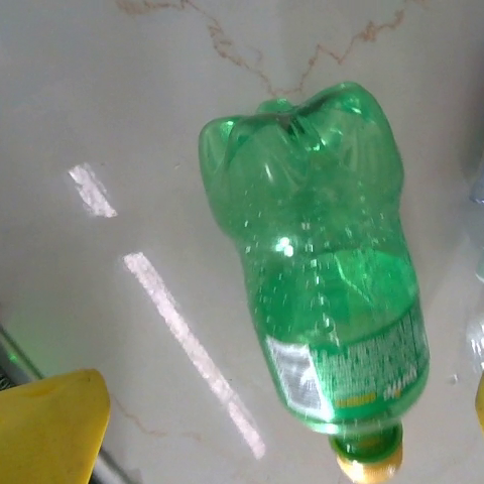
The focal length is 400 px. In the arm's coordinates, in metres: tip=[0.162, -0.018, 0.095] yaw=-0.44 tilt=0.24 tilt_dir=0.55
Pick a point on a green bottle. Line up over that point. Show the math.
Green bottle: pixel (320, 281)
Going straight down, the gripper lands at: (278, 331)
Gap right in the image ~ 0.013 m
Gap up in the image ~ 0.017 m
Image right, in the arm's axes = (cos(yaw), sin(yaw)) = (cos(-0.44), sin(-0.44)) = (0.905, -0.426)
Image up, in the arm's axes = (-sin(yaw), cos(yaw)) = (0.426, 0.905)
Move = gap right * image right + gap up * image up = 0.013 * (0.905, -0.426) + 0.017 * (0.426, 0.905) = (0.019, 0.010) m
Goal = tip + move = (0.162, -0.018) + (0.019, 0.010) = (0.181, -0.008) m
Length of the move = sqrt(0.019**2 + 0.010**2) = 0.021 m
Lined up before moving (within 0.02 m)? 0.021 >= 0.02, so no
